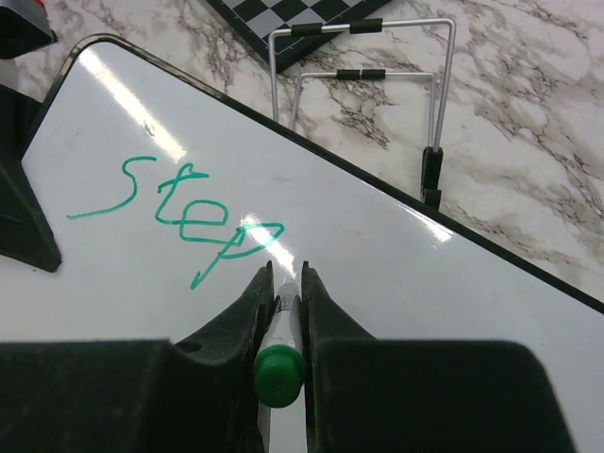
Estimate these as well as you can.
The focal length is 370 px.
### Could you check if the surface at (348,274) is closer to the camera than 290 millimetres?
yes

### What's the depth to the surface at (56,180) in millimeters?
241 millimetres

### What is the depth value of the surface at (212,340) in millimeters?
82 millimetres

